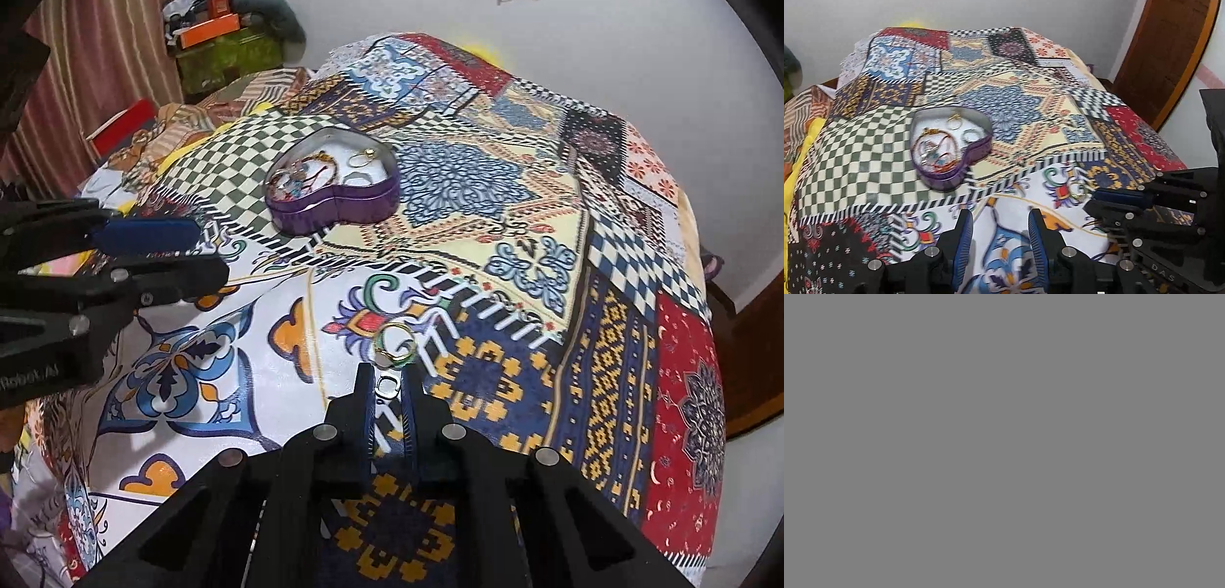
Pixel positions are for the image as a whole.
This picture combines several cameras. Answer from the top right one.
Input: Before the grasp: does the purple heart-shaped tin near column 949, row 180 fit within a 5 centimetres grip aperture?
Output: no
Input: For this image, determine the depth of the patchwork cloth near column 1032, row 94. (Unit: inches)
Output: Roughly 11.8 inches.
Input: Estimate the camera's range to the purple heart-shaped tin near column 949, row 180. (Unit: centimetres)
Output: 19.8 centimetres or so.
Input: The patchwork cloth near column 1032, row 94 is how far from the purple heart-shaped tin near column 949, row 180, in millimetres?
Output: I get 196 millimetres.
